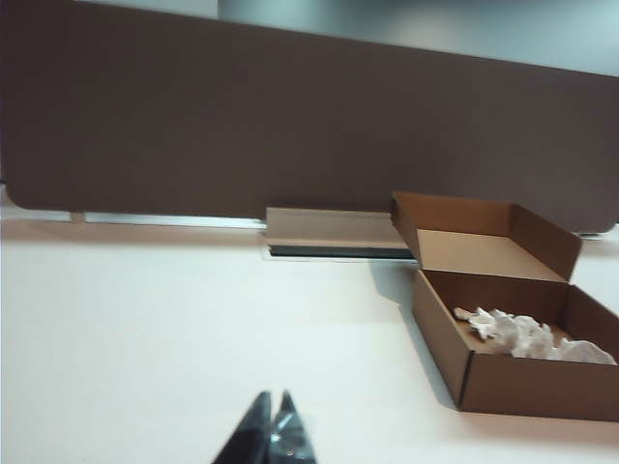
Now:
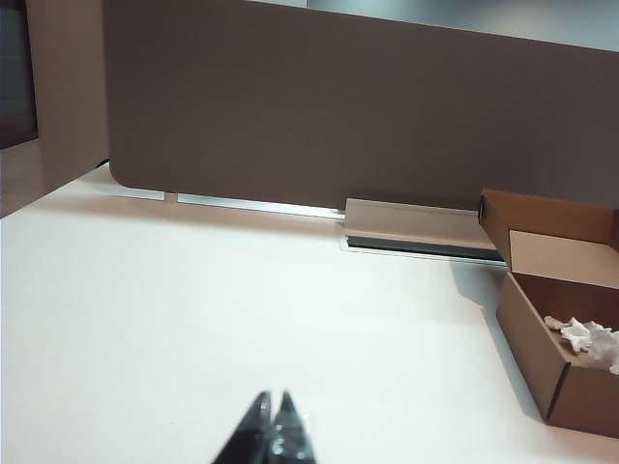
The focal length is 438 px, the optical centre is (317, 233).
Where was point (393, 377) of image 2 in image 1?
[317, 383]
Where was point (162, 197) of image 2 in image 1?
[67, 218]
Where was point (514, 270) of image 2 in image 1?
[423, 267]
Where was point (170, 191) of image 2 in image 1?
[76, 211]
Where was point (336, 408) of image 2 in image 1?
hidden
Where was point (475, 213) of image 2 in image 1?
[388, 214]
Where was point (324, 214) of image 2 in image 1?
[244, 224]
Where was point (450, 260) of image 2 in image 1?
[367, 262]
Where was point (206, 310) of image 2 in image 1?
[122, 337]
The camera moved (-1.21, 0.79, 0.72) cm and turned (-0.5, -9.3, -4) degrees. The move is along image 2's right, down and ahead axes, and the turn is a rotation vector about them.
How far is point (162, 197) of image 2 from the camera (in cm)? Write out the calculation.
In image 1: (67, 218)
Lens distortion: small
Corrected for the turn = (67, 218) rotated by (0.5, 9.3, 4) degrees = (155, 202)
Parallax in x = 155 − 162 = -7 px, too small to triangulate
Depth by eye ≈ 81.0 cm
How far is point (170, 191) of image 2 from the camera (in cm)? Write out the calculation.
In image 1: (76, 211)
Lens distortion: small
Corrected for the turn = (76, 211) rotated by (0.5, 9.3, 4) degrees = (164, 196)
Parallax in x = 164 − 170 = -6 px, too small to triangulate
Depth by eye ≈ 79.5 cm
